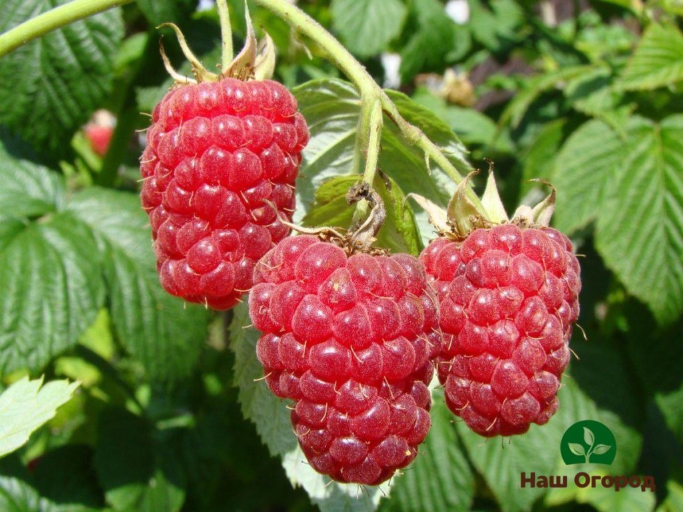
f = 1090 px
Input: When you look at this picture and think about how far things are from the camera, which would you say is nearer, the dark green leaf at <141, 286> or the green stem at <370, 147>?
Output: The green stem.
Input: How far is the green stem at <370, 147> away from the dark green leaf at <141, 286>? [cm] No need to be exact.
Output: 6 centimeters.
Input: width check, the raspberry at <347, 353> vs 1 centimeter: is it wider
Output: Yes.
Input: From the image, estimate how long the raspberry at <347, 353> really is. [cm] No need to be exact.
Output: 3 centimeters.
